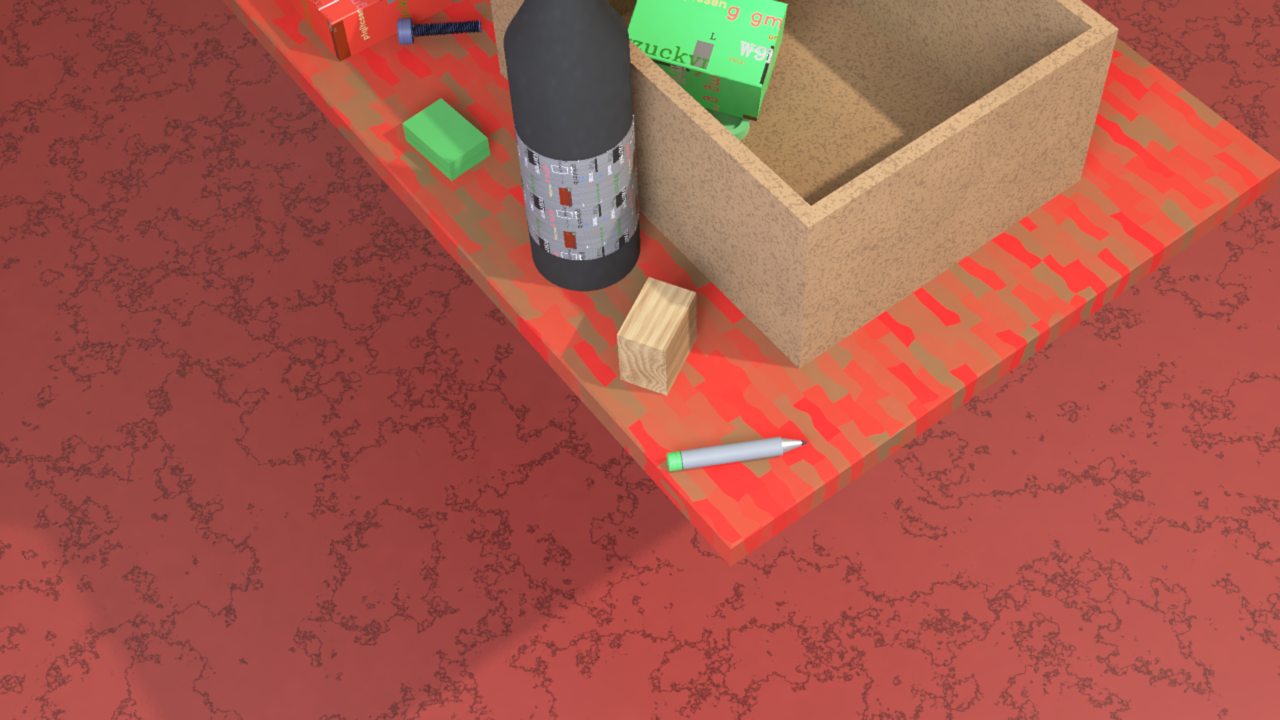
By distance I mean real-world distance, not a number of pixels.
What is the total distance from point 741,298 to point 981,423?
0.777 metres

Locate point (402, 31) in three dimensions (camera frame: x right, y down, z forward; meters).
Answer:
(-0.207, -0.286, 1.560)

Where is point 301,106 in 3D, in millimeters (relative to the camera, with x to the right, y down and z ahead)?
(-456, -341, 2409)

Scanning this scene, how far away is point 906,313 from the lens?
4.562ft

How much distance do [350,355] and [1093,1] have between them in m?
1.134

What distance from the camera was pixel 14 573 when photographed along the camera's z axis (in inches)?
79.23

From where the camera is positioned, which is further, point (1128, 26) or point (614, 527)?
point (1128, 26)

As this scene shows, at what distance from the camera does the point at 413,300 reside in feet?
7.264

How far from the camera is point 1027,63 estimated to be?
141.4cm

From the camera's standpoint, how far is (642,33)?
1.450m

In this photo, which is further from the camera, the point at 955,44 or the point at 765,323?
the point at 955,44

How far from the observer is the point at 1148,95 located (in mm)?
1512

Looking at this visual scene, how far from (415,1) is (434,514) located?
677 millimetres

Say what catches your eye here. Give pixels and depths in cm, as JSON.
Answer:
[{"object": "block", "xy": [657, 336], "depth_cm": 131.4}, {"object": "marker", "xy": [731, 453], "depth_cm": 130.8}]

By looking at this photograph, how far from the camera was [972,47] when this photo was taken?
1.464 m

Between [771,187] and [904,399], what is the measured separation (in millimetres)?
209

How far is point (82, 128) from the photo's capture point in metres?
2.400
